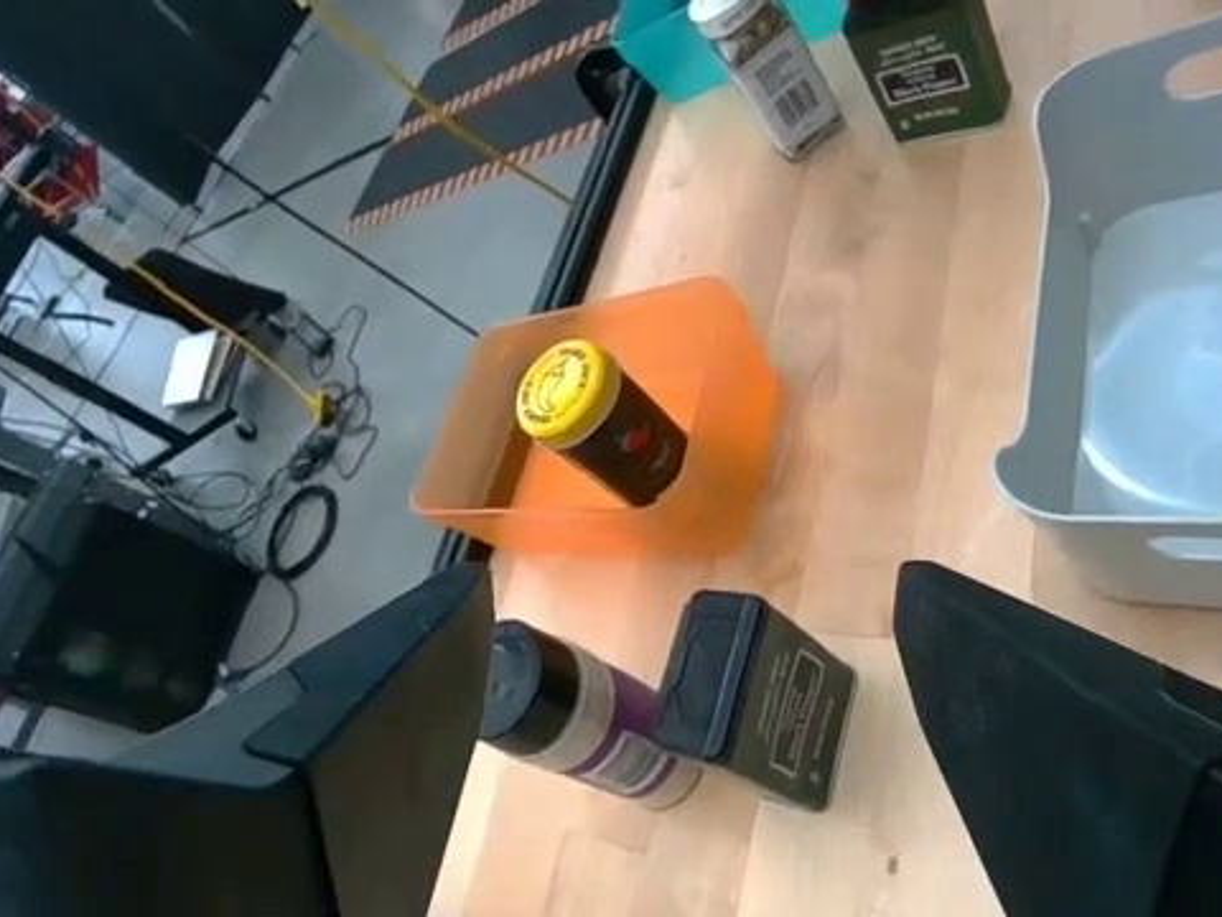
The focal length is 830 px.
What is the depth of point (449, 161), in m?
3.055
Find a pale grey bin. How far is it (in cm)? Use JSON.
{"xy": [1207, 462], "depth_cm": 29.0}
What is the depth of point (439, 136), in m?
3.225
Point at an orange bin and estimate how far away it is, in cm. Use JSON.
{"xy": [500, 487], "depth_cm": 50.1}
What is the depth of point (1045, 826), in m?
0.075
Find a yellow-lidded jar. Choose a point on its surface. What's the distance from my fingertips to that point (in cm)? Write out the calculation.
Where the fingertips would meet: at (689, 611), depth ~ 11.0 cm
Yellow-lidded jar: at (586, 411), depth ~ 34.1 cm
Forward = object depth - fingertip depth = 34.1 - 11.0 = 23.1 cm
Right of the fingertips ~ -2.1 cm
Down from the fingertips ~ -4.2 cm
Straight-line distance = sqrt(forward**2 + right**2 + down**2) = sqrt(23.1**2 + (-2.1)**2 + (-4.2)**2) = 23.6 cm
